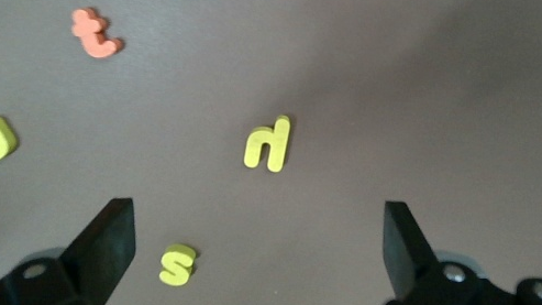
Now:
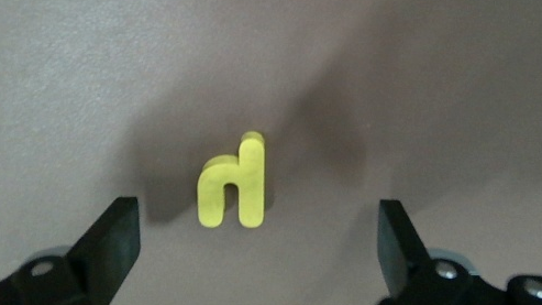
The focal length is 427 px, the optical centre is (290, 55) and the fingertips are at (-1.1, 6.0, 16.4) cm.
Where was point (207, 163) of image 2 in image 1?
[254, 129]
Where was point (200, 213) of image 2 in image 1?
[245, 157]
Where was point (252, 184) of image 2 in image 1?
[279, 145]
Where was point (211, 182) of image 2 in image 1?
[255, 140]
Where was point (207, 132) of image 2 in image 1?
[258, 111]
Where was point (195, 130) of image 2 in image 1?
[252, 108]
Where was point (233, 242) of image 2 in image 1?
[261, 179]
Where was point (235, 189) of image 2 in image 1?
[269, 147]
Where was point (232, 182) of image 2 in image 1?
[267, 142]
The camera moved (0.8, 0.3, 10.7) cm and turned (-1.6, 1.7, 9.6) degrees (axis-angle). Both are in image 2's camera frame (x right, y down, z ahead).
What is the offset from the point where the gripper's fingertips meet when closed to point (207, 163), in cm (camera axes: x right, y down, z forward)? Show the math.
In image 1: (254, 129)
Lens distortion: small
Corrected for the turn = (254, 129) rotated by (1.6, -1.7, -9.6) degrees = (253, 123)
Parallax in x = 253 - 207 = 46 px
Pixels from centre = 253 - 290 = -37 px
Depth = (focal length * move right - pixels from centre * move ahead) / parallax = (427 * 0.8 - (-37) * 10.7) / 46 = (341.6 - (-395.9)) / 46 = 737.5 / 46 = 16.0 cm
Right of the camera = (x - centre x) * depth / focal length = (207 - 290) * 16.0 / 427 = -3.1 cm
Down from the camera = (y - centre y) * depth / focal length = (163 - 55) * 16.0 / 427 = 4.0 cm
Offset = (right, down, depth) - fingertips = (-3.1, 4.0, 16.0) - (-1.1, 6.0, 16.4) = (-2.0, -2.0, -0.4) cm
Would the fingertips close on that exact spot? no
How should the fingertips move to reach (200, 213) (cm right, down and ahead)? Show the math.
In image 1: (245, 157)
Lens distortion: small
Corrected for the turn = (245, 157) rotated by (1.6, -1.7, -9.6) degrees = (249, 152)
Parallax in y = 152 - 213 = -61 px
Pixels from centre = 152 - 55 = 97 px
Depth = (focal length * move down - pixels from centre * move ahead) / parallax = (427 * 0.3 - 97 * 10.7) / (-61) = (128.1 - 1037.9) / (-61) = -909.8 / (-61) = 14.9 cm
Right of the camera = (x - centre x) * depth / focal length = (200 - 290) * 14.9 / 427 = -3.1 cm
Down from the camera = (y - centre y) * depth / focal length = (213 - 55) * 14.9 / 427 = 5.5 cm
Offset = (right, down, depth) - fingertips = (-3.1, 5.5, 14.9) - (-1.1, 6.0, 16.4) = (-2.0, -0.5, -1.5) cm
Would the fingertips close on that exact spot? maybe
